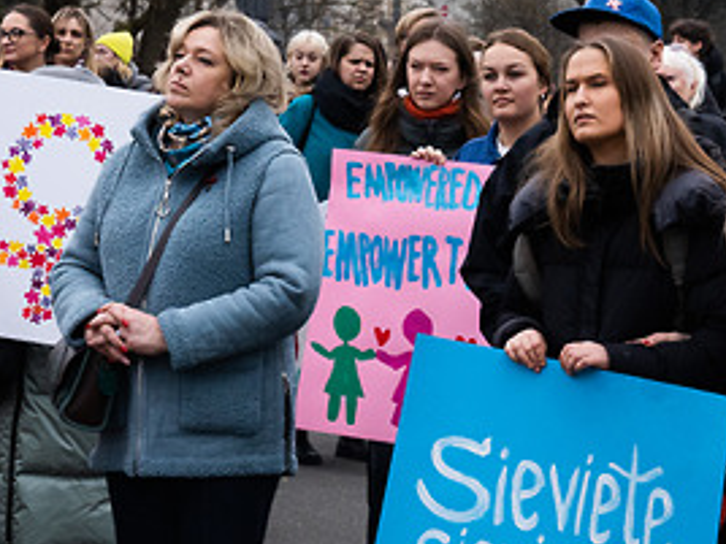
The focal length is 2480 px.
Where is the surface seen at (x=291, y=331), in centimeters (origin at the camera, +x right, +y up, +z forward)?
(-17, -14, 590)

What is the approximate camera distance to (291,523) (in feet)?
36.1

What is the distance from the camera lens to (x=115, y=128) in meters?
7.34

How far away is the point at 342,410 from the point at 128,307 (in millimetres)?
2846

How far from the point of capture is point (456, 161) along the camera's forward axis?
859cm

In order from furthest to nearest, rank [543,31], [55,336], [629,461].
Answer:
1. [543,31]
2. [55,336]
3. [629,461]

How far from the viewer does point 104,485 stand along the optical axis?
7284mm

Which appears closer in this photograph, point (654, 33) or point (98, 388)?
point (98, 388)

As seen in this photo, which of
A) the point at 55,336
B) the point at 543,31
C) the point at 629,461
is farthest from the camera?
the point at 543,31

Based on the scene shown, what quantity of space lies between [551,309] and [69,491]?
2.19 metres

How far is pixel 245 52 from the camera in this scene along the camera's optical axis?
602 cm

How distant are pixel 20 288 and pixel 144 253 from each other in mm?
1332

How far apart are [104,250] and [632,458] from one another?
1445mm

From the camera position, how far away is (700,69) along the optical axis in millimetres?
7733

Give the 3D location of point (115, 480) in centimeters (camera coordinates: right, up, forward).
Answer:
(-60, -50, 600)

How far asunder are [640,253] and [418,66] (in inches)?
128

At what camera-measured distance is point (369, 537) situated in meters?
9.08

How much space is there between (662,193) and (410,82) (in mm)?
3324

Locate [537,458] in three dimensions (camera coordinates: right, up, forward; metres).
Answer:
(0.39, -0.42, 5.52)

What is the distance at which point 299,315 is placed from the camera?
586 centimetres

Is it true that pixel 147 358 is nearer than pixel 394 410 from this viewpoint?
Yes

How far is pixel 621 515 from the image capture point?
17.8 ft
